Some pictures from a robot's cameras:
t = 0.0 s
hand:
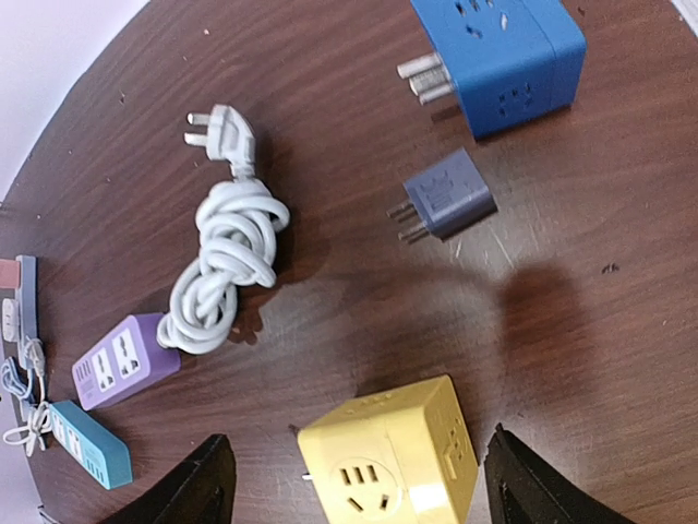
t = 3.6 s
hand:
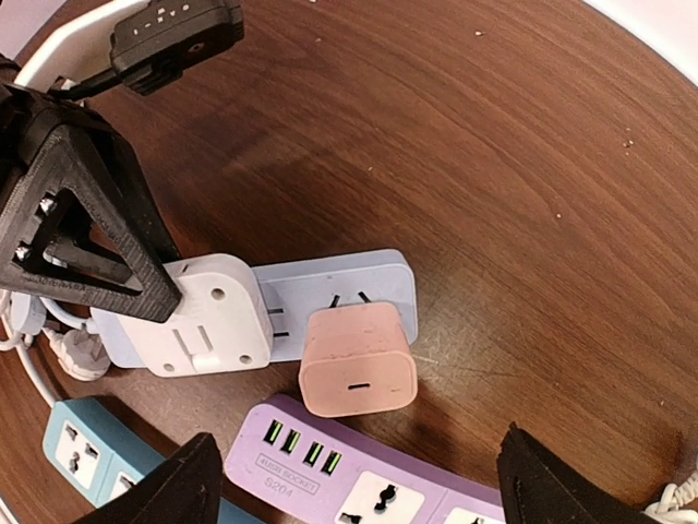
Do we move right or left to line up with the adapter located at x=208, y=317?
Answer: left
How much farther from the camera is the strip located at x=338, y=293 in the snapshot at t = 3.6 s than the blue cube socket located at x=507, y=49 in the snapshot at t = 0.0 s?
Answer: 5 cm
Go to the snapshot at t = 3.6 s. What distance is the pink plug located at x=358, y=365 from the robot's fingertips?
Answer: approximately 4 cm
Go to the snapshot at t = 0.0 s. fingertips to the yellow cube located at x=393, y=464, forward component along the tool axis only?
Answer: approximately 2 cm
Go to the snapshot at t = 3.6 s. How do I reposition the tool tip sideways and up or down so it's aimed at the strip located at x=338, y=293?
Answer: 1 cm to the left, then 1 cm up
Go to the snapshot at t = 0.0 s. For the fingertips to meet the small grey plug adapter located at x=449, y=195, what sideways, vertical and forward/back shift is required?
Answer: 4 cm to the right, then 5 cm up, then 9 cm forward
